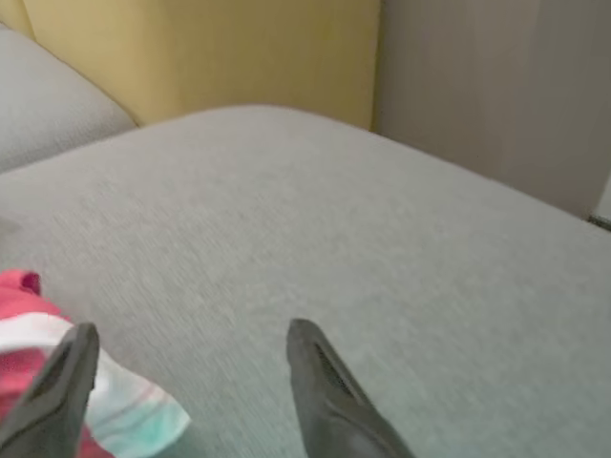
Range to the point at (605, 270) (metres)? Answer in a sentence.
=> The point at (605, 270) has a depth from the camera of 0.241 metres.
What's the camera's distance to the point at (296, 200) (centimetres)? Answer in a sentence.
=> Along the camera's viewing axis, the point at (296, 200) is 28.4 centimetres out.
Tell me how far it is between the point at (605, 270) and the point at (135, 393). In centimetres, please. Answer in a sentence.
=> Measured in 3D, the distance from the point at (605, 270) to the point at (135, 393) is 21.3 centimetres.
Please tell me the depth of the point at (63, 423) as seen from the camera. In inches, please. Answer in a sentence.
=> Seen from the camera, the point at (63, 423) lies at a depth of 2.8 inches.
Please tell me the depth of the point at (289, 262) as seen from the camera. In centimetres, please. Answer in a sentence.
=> From the lens, the point at (289, 262) is about 23.2 centimetres away.
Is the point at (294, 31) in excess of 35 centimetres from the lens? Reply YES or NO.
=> YES
